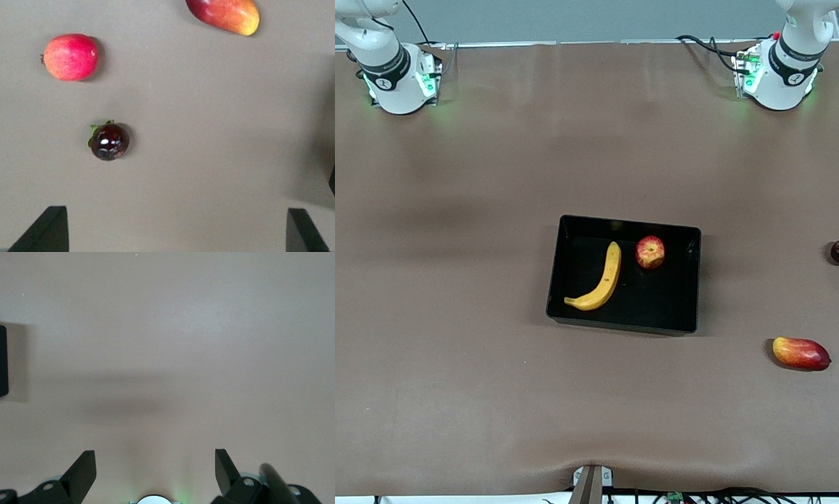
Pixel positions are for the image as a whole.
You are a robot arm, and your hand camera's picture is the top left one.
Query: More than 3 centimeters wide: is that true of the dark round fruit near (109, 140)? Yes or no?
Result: yes
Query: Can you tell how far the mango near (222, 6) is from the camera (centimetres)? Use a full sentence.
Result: The mango near (222, 6) appears at a camera distance of 54.0 centimeters.
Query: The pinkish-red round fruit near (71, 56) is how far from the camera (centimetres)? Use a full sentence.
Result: From where the picture was taken, the pinkish-red round fruit near (71, 56) is about 54.5 centimeters away.
